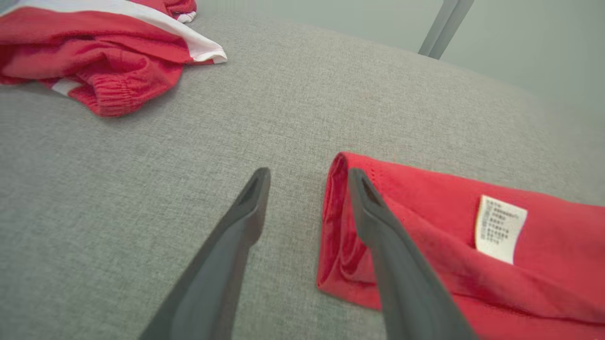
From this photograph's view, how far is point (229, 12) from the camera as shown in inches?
11.44

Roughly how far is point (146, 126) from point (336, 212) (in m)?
0.129

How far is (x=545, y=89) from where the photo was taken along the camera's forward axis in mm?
596

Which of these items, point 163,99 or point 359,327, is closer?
point 359,327

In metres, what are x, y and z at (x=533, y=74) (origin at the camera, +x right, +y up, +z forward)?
(0.603, 0.234, 0.577)

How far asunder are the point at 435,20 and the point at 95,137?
67.7cm

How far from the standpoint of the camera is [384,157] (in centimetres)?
16.2

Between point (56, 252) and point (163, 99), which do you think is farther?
point (163, 99)

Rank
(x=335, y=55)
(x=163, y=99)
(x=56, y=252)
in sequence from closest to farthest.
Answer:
(x=56, y=252), (x=163, y=99), (x=335, y=55)

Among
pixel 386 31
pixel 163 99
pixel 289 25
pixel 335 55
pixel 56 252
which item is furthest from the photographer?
pixel 386 31

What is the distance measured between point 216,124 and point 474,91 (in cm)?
28.3

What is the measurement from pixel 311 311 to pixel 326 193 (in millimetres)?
59

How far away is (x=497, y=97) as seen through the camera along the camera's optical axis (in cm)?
26.5

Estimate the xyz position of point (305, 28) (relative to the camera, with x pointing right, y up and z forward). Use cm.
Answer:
(0.3, 17.7, 30.0)

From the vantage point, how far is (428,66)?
288mm

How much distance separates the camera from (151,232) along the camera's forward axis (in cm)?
10.9

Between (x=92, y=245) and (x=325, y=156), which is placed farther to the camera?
(x=325, y=156)

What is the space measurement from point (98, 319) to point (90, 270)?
0.83 inches

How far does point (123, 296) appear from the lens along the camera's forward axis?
9.4cm

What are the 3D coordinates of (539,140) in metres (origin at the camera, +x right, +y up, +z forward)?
(0.231, 0.022, 0.217)

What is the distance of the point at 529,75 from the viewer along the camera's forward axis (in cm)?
58.2

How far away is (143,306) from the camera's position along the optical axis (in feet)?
0.307

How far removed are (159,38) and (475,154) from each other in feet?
0.872
